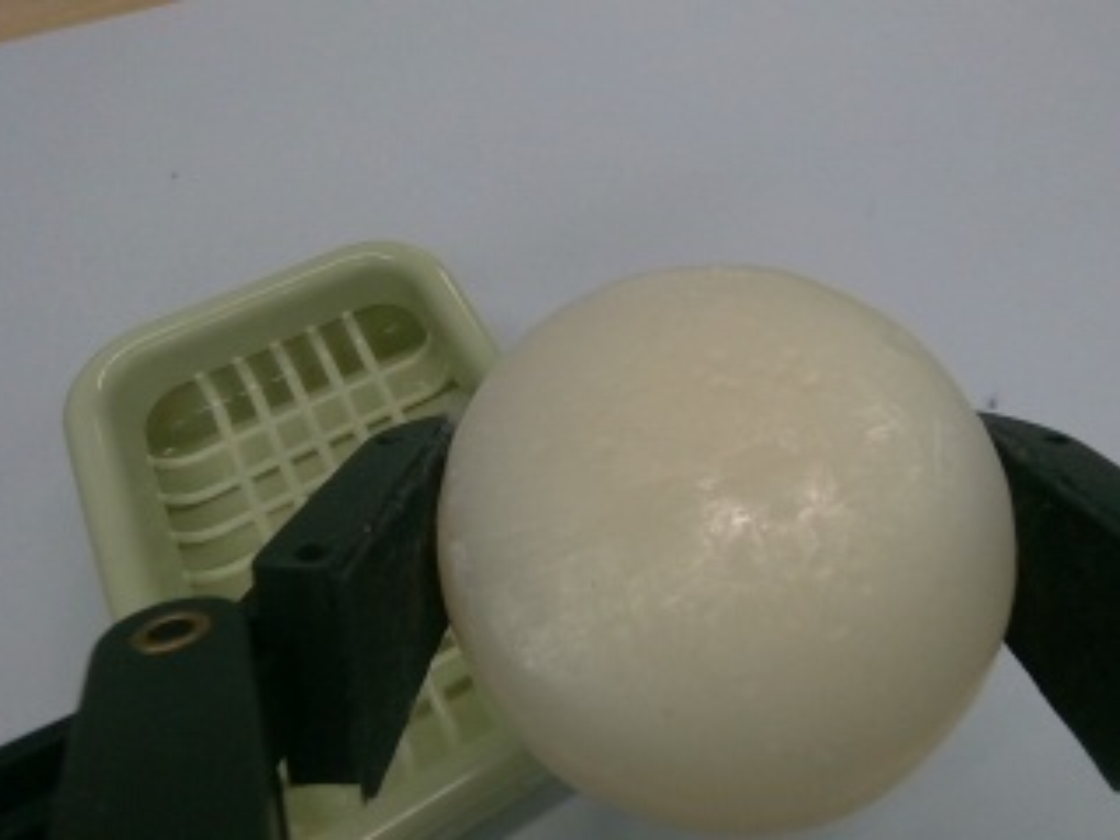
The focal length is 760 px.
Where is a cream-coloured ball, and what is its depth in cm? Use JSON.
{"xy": [729, 526], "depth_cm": 7.2}
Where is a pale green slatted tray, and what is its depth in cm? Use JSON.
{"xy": [229, 400], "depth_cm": 17.5}
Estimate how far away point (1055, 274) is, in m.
0.223
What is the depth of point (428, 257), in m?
0.178
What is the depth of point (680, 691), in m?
0.067
